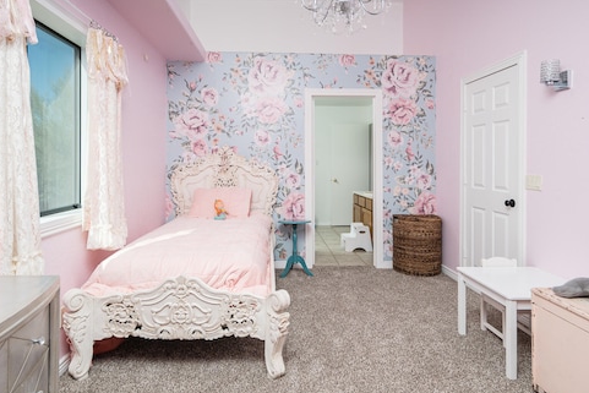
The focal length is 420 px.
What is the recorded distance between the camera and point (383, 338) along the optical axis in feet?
8.65

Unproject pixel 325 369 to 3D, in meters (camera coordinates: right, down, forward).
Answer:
(0.17, 0.94, 2.22)

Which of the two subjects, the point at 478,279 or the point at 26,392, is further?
the point at 478,279

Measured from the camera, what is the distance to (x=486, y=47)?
3.51 meters

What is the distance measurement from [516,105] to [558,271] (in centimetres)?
125

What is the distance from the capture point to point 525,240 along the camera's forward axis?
2.95 m

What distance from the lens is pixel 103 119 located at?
2.79 meters

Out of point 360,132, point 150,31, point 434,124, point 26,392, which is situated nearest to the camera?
point 26,392

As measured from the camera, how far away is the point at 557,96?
2.62 metres

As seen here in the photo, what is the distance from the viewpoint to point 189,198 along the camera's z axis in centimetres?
460

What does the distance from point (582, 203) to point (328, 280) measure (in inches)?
93.4

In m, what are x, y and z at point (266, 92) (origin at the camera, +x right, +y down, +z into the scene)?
(-0.30, -1.13, 4.70)

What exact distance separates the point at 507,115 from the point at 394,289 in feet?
5.74

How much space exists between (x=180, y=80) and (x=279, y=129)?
1.18 meters

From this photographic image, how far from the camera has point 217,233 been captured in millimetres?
3119

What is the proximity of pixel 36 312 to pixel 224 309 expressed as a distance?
1.09 meters

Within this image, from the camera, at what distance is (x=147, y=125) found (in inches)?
160

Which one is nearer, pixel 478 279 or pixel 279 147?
pixel 478 279

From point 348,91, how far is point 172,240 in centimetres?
274

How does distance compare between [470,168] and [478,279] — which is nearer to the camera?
[478,279]

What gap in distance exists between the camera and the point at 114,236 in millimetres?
2772

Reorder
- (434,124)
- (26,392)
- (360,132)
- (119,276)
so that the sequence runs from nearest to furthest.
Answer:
(26,392) → (119,276) → (434,124) → (360,132)

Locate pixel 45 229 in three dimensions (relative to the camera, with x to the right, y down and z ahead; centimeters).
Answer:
(-133, 18, 232)
